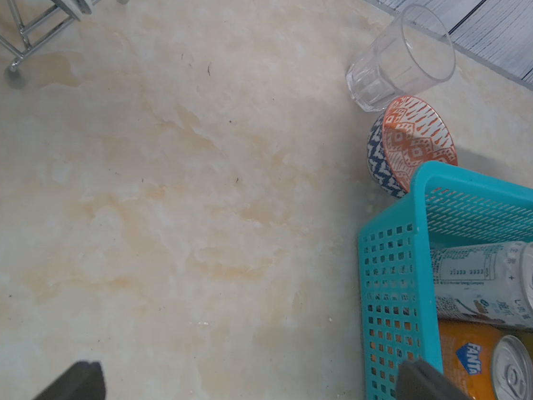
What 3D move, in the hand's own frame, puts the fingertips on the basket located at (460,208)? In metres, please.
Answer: right: 0.228 metres, down: 0.081 metres, forward: 0.223 metres
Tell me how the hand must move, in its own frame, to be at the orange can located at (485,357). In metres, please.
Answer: right: 0.198 metres, down: 0.144 metres, forward: 0.110 metres
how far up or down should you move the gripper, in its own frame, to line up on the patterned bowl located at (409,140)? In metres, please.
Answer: down: 0.037 metres
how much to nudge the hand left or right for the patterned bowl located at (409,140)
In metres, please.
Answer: right: 0.198 metres
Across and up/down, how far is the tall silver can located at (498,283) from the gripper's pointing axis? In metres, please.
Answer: right: 0.214 metres, down: 0.099 metres
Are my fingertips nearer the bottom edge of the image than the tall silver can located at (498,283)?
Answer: yes
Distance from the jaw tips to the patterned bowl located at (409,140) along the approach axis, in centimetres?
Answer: 29.4 centimetres
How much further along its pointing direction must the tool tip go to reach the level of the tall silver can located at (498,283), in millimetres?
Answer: 140 millimetres
